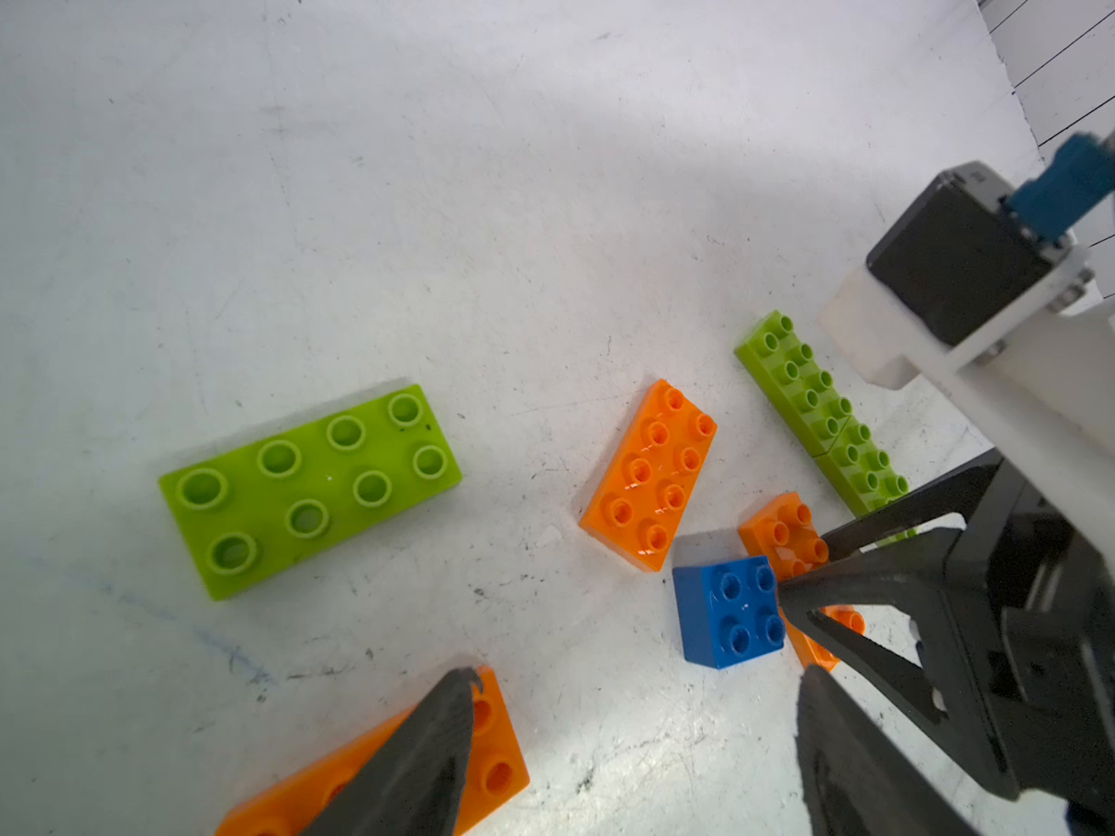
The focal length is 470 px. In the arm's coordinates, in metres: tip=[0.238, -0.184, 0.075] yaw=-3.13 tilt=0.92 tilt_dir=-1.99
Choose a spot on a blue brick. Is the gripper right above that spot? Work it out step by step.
Blue brick: pixel (731, 625)
Where the gripper would land: (516, 652)
Gap right in the image ≈ 0.068 m
Gap up in the image ≈ 0.007 m
Image right, in the arm's axes = (cos(yaw), sin(yaw)) = (cos(-3.13), sin(-3.13)) = (-1.000, -0.012)
Image up, in the arm's axes = (-sin(yaw), cos(yaw)) = (0.012, -1.000)
Move = gap right × image right + gap up × image up = 0.068 × (-1.000, -0.012) + 0.007 × (0.012, -1.000) = (-0.068, -0.008) m
Target = tip + move = (0.238, -0.184) + (-0.068, -0.008) = (0.170, -0.192) m
Distance to move = √((-0.068)² + (-0.008)²) = 0.068 m
Lined up (within 0.02 m)? 0.068 ≥ 0.02, so no
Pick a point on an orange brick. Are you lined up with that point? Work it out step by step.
Orange brick: pixel (633, 515)
Where the gripper would land: (516, 652)
Gap right in the image ≈ 0.035 m
Gap up in the image ≈ 0.041 m
Image right, in the arm's axes = (cos(yaw), sin(yaw)) = (cos(-3.13), sin(-3.13)) = (-1.000, -0.012)
Image up, in the arm's axes = (-sin(yaw), cos(yaw)) = (0.012, -1.000)
Move = gap right × image right + gap up × image up = 0.035 × (-1.000, -0.012) + 0.041 × (0.012, -1.000) = (-0.035, -0.041) m
Target = tip + move = (0.238, -0.184) + (-0.035, -0.041) = (0.203, -0.225) m
Distance to move = √((-0.035)² + (-0.041)²) = 0.054 m
Lined up (within 0.02 m)? 0.054 ≥ 0.02, so no
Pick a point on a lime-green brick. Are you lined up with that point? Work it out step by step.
Lime-green brick: pixel (276, 500)
Where the gripper would land: (516, 652)
Gap right in the image ≈ -0.069 m
Gap up in the image ≈ 0.038 m
Image right, in the arm's axes = (cos(yaw), sin(yaw)) = (cos(-3.13), sin(-3.13)) = (-1.000, -0.012)
Image up, in the arm's axes = (-sin(yaw), cos(yaw)) = (0.012, -1.000)
Move = gap right × image right + gap up × image up = -0.069 × (-1.000, -0.012) + 0.038 × (0.012, -1.000) = (0.069, -0.037) m
Target = tip + move = (0.238, -0.184) + (0.069, -0.037) = (0.307, -0.221) m
Distance to move = √(0.069² + (-0.037)²) = 0.078 m
Lined up (within 0.02 m)? 0.078 ≥ 0.02, so no
